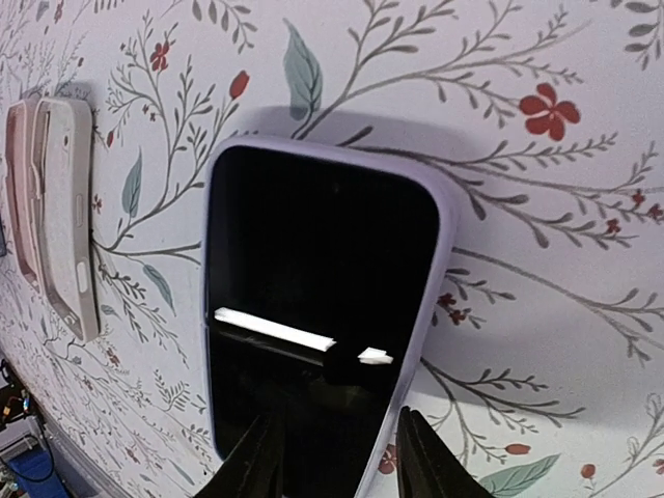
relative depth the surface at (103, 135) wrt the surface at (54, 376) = -15 centimeters
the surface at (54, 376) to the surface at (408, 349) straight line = 40 centimeters
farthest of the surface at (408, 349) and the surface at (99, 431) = The surface at (99, 431)
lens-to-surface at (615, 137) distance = 6 centimeters
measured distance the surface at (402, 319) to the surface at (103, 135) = 16 centimeters
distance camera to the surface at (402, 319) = 9 centimeters
